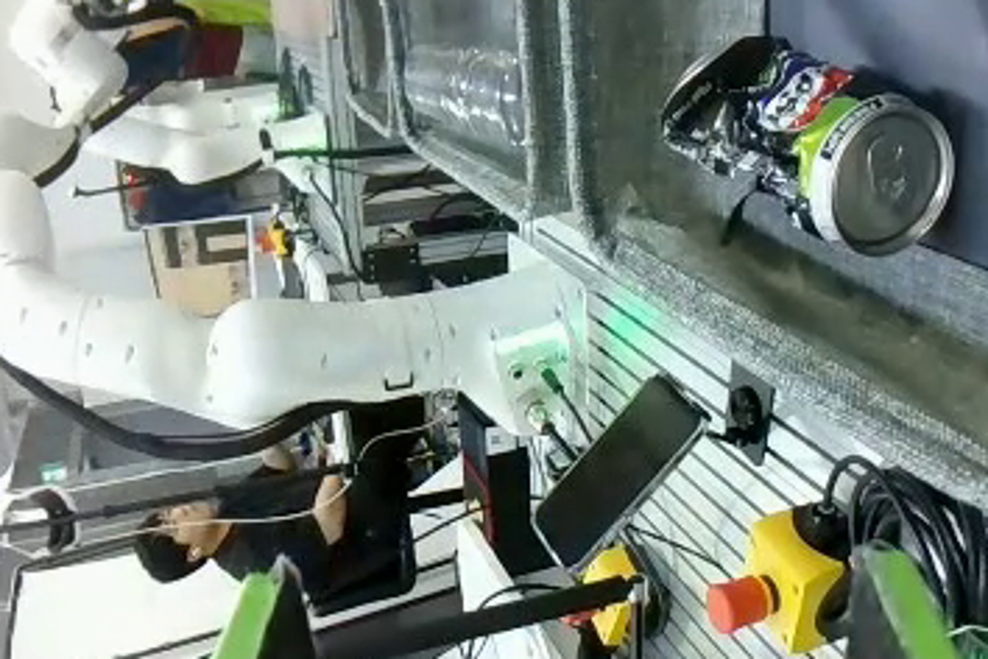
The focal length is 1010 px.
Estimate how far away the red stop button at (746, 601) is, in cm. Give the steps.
True size ≈ 5.0 cm
Edges: (706, 613), (774, 594)
Size in the image = √((774 − 706)² + (613 − 594)²) = 71 px
Depth = focal length × true size / size in the image = 1010 × 5.0 / 71 = 71.1 cm
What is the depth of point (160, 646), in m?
3.642
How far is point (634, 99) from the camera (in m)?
0.465
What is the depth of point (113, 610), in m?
3.792
